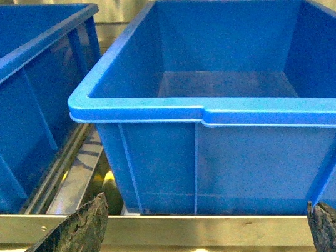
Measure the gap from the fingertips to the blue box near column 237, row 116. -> 4 inches.
